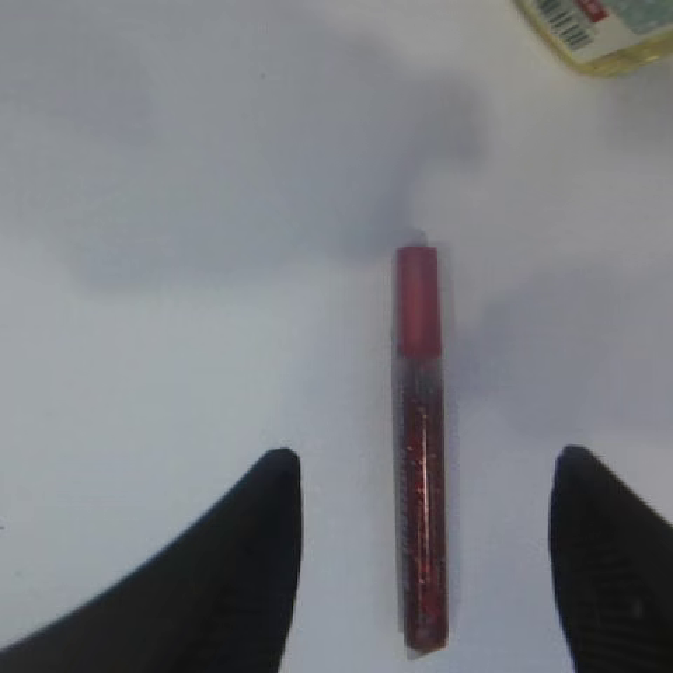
In its own frame, the gripper should go toward the yellow oil bottle by 54 mm to the right and 79 mm up.
The red glitter glue tube sits 83 mm from the gripper's fingertips.
The yellow oil bottle lies ahead of the gripper tips, along the gripper axis, by 92 mm.
